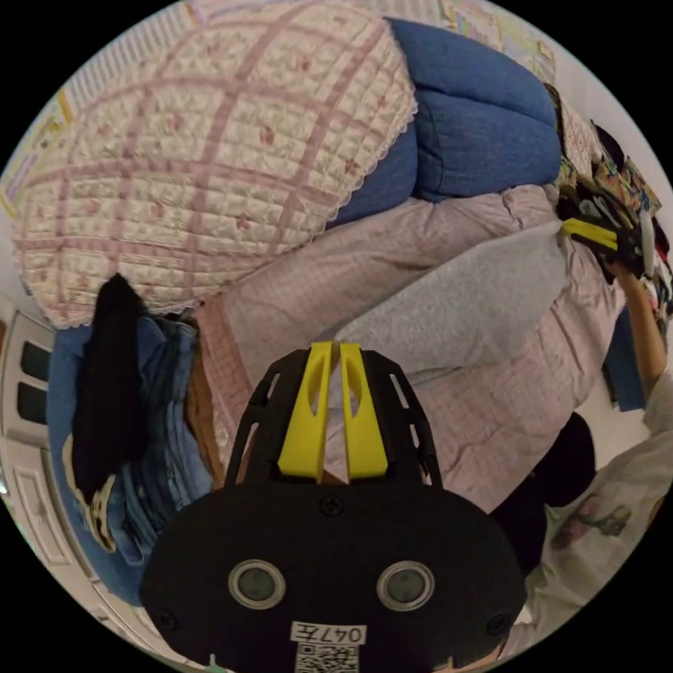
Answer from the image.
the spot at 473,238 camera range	23.7 in
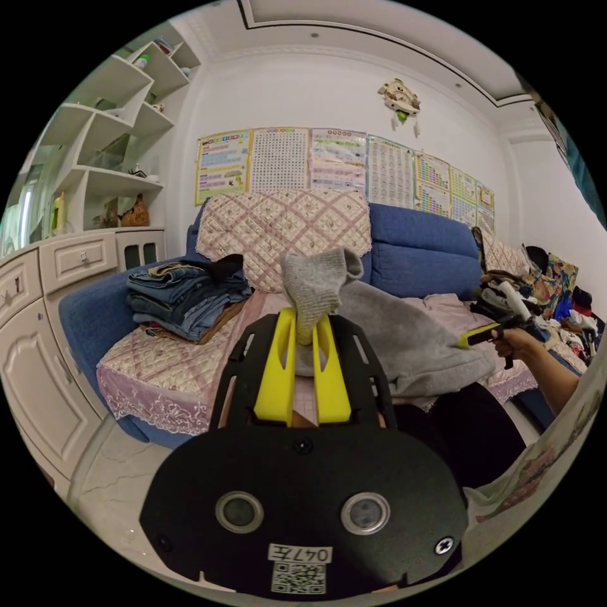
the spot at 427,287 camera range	51.6 in
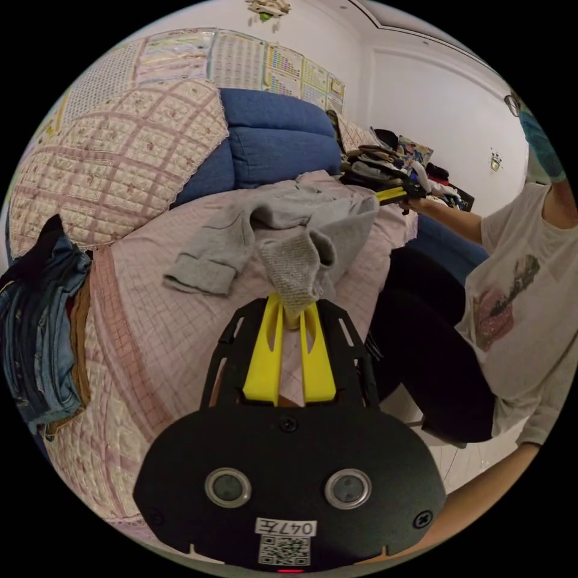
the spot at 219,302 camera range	14.3 in
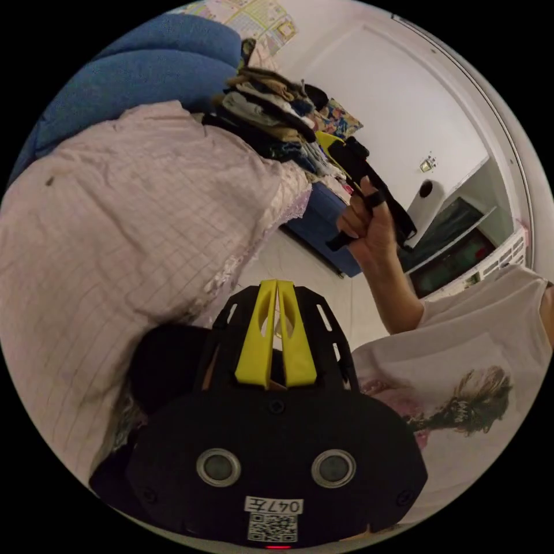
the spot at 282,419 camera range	1.7 in
